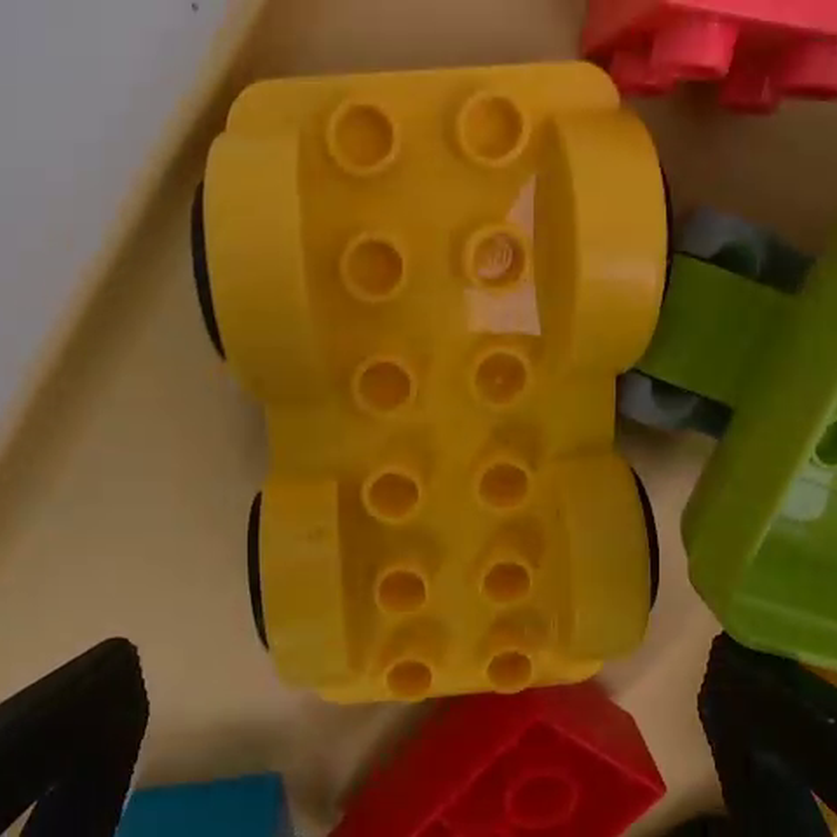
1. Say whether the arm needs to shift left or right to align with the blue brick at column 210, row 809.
Easy: left.
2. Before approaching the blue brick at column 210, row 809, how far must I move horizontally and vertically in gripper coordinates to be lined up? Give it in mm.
The gripper should go 44 millimetres left and 59 millimetres down.
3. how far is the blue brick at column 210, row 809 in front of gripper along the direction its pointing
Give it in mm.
It's 20 millimetres.
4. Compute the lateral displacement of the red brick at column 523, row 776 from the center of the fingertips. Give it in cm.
I'd say 1.8 centimetres right.
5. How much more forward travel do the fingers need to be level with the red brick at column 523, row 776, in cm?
Approximately 1.3 centimetres.
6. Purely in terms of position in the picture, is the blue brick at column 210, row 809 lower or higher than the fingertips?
In the picture, the blue brick at column 210, row 809 appears lower than the fingertips.
